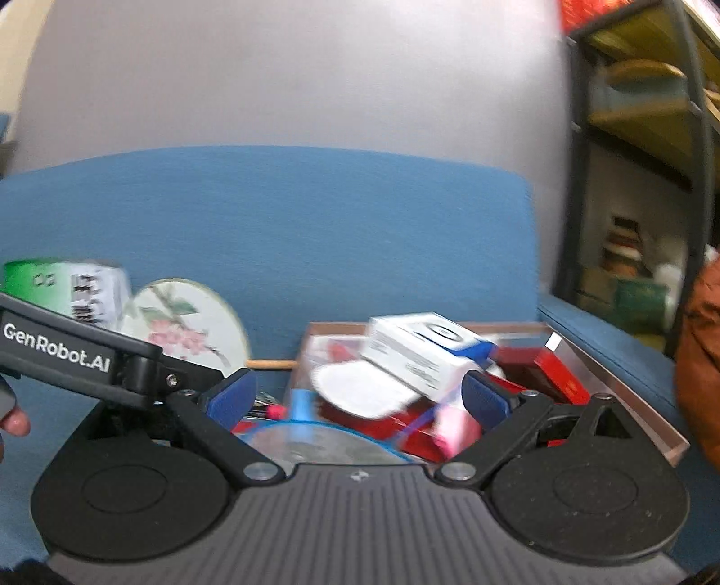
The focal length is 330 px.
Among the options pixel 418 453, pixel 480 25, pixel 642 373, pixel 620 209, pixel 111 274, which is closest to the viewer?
pixel 418 453

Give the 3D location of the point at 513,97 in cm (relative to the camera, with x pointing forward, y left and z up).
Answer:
(46.8, -26.4, 34.3)

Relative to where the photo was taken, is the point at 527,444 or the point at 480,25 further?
the point at 480,25

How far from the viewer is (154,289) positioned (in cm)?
36.9

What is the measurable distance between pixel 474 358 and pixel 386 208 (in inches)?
9.12

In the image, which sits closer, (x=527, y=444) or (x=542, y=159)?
(x=527, y=444)

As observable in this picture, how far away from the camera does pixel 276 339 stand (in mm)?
390

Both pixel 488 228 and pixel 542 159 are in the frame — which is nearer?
pixel 488 228

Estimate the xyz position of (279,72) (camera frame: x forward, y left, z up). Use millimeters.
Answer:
(436, 129, 351)

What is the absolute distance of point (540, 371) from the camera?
10.15 inches

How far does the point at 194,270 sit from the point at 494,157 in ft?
1.58

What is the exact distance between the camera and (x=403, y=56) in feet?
1.45

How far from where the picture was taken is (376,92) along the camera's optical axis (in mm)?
456

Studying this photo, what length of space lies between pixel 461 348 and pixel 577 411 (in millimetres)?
178

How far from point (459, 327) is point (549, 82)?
1.706 feet

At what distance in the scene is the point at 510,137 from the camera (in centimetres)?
48.6

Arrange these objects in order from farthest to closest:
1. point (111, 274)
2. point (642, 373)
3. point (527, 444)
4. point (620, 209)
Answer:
1. point (620, 209)
2. point (111, 274)
3. point (642, 373)
4. point (527, 444)

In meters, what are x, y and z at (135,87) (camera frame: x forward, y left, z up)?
(0.411, 0.402, 0.371)

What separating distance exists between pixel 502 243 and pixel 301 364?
308mm

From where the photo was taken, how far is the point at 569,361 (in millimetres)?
254

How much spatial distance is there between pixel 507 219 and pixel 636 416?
309 mm

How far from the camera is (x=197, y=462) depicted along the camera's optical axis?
0.06m

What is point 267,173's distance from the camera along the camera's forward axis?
40.0 centimetres
